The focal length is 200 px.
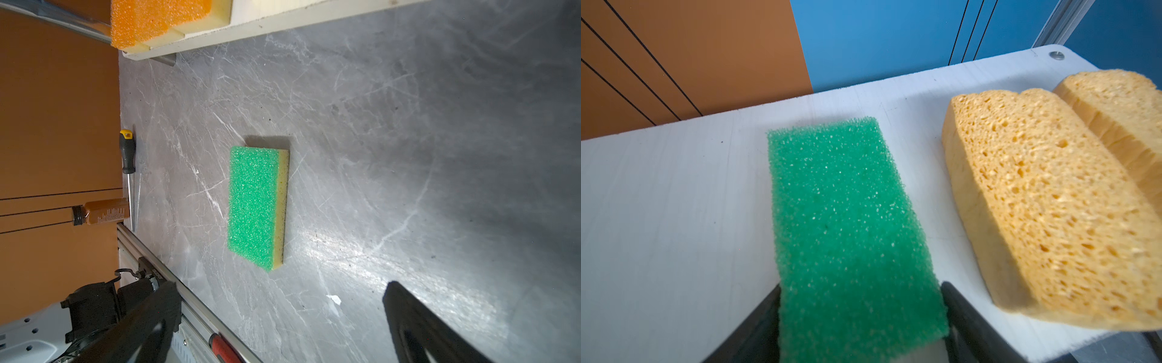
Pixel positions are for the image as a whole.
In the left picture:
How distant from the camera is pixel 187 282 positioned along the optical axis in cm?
35.8

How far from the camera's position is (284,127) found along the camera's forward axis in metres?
0.21

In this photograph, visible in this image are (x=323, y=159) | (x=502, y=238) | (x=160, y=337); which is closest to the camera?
(x=160, y=337)

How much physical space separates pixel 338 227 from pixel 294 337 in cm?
12.9

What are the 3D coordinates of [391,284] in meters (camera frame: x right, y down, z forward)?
(0.048, 0.045, 0.090)

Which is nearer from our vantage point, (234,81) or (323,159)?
(323,159)

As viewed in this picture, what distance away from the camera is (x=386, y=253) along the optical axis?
0.15m

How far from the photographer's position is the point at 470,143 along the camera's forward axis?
121mm

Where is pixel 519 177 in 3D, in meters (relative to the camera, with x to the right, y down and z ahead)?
(0.127, 0.001, 0.110)

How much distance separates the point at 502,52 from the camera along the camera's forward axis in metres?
0.11

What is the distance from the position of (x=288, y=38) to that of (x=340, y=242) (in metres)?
0.18

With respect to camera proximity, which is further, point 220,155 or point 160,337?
point 220,155

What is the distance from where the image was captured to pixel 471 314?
12.5 cm

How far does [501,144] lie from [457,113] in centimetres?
2.6

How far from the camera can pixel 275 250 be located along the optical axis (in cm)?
20.7

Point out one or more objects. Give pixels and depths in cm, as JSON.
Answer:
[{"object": "screwdriver", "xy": [127, 150], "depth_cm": 47.5}]

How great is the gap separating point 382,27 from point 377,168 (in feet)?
0.31

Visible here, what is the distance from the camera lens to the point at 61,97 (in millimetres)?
508
